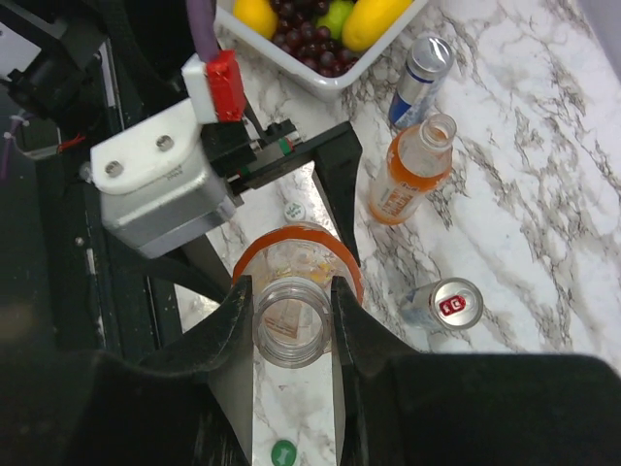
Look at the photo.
(1) Does the drink can at x=430, y=60 fit in 8.2 cm of space side to side?
[A] Yes [B] No
Solution: A
(2) Out of the orange bottle at x=419, y=159 and the drink can at x=430, y=60, which is closer in?
[A] the orange bottle [B] the drink can
Solution: A
